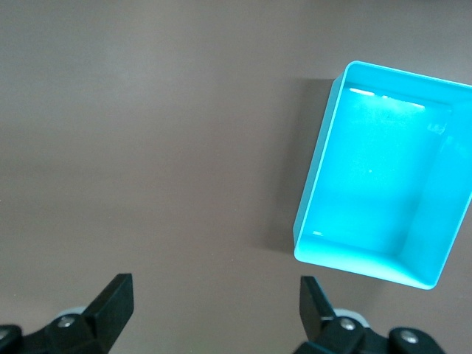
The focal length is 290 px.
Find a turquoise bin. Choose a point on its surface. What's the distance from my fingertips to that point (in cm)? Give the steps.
Where the fingertips would meet: pixel (219, 282), depth ≈ 16.4 cm
Turquoise bin: pixel (387, 192), depth ≈ 54.3 cm
Ahead = object depth − fingertip depth = 54.3 − 16.4 = 37.9 cm
Right of the fingertips ≈ 29.8 cm
Down from the fingertips ≈ -3.3 cm
Straight-line distance = √(ahead² + right² + down²) = √(37.9² + 29.8² + (-3.3)²) = 48.3 cm
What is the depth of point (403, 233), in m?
0.557
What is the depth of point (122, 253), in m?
0.599
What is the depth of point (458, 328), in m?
0.585
